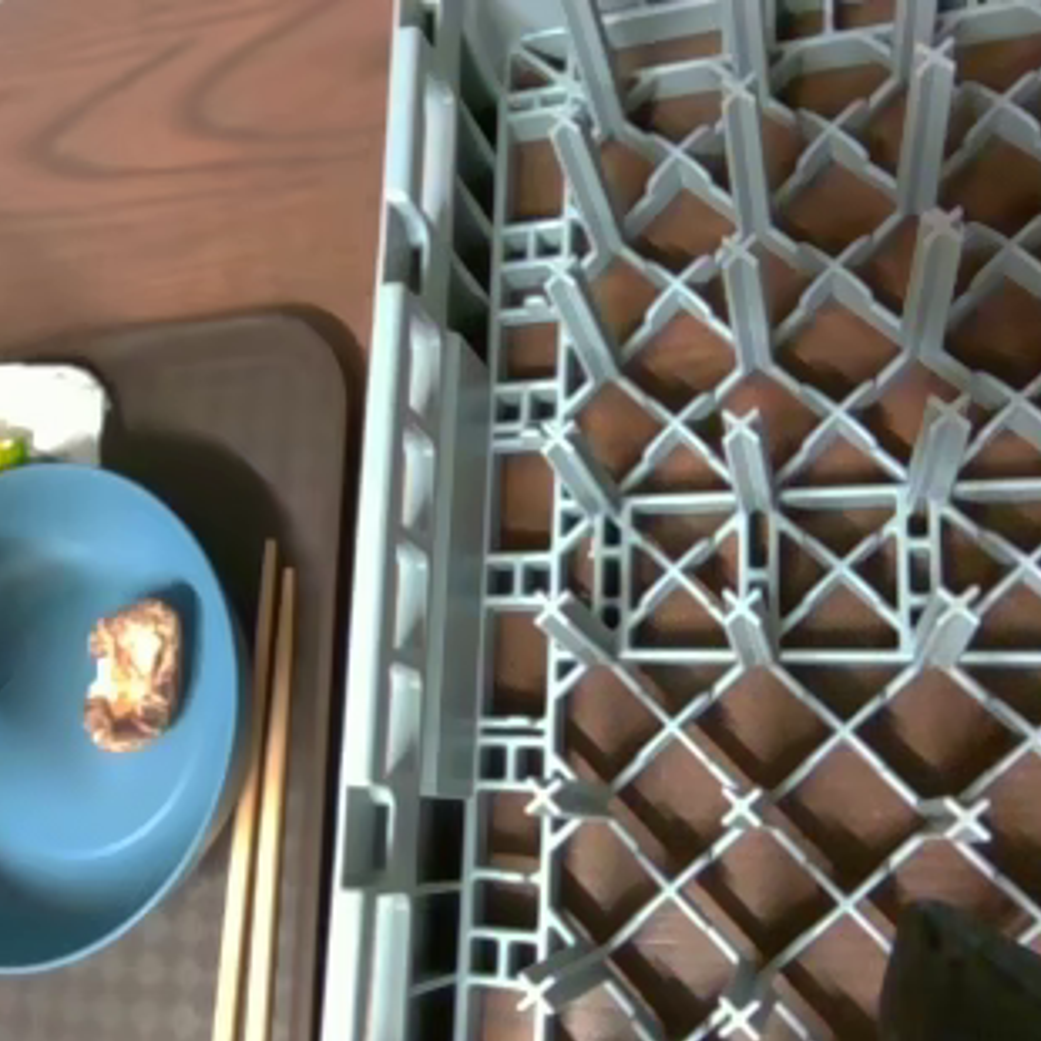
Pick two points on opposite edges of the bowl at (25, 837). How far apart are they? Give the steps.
Physical span: about 20.2 cm
Edges: (4, 971), (67, 465)
Apparent span = sqrt((67 - 4)^2 + (971 - 465)^2) = 510 px
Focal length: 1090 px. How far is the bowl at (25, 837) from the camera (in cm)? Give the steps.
Depth = focal length * physical span / apparent span = 1090 * 20.2 / 510 = 43.2 cm
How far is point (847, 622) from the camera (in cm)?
35.9
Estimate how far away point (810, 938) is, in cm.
34.2
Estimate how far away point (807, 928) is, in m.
0.349
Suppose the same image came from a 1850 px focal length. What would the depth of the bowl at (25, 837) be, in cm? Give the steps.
Depth = focal length * physical span / apparent span = 1850 * 20.2 / 510 = 73.3 cm
